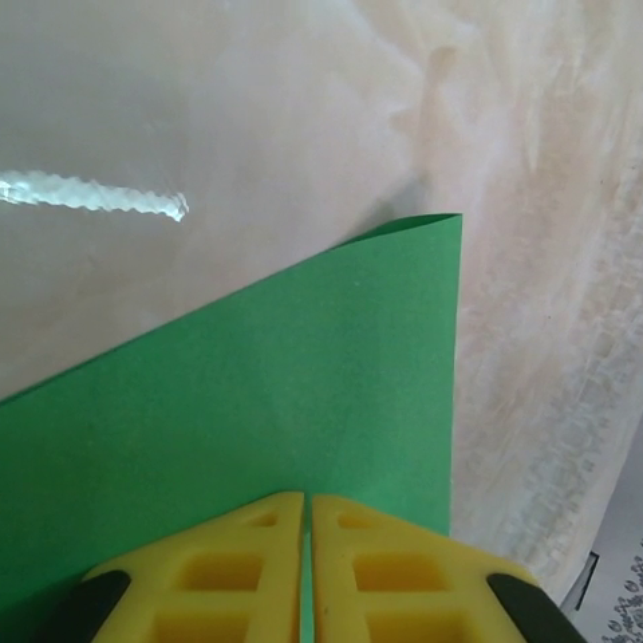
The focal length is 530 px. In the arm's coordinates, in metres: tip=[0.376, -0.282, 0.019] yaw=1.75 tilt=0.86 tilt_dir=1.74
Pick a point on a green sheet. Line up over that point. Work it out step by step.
Green sheet: at (307, 382)
Where the gripper would land: (298, 512)
Offset right in the image: about 0.000 m
Offset up in the image: about 0.028 m
Image right, in the arm's axes = (cos(yaw), sin(yaw)) = (cos(1.75), sin(1.75)) = (-0.178, 0.984)
Image up, in the arm's axes = (-sin(yaw), cos(yaw)) = (-0.984, -0.178)
Move = offset right * image right + offset up * image up = 0.000 * (-0.178, 0.984) + 0.028 * (-0.984, -0.178) = (-0.028, -0.005) m
Goal = tip + move = (0.376, -0.282) + (-0.028, -0.005) = (0.348, -0.287) m
Distance to move = sqrt((-0.028)^2 + (-0.005)^2) = 0.028 m
Already lined up (within 0.02 m)? 0.028 >= 0.02, so no
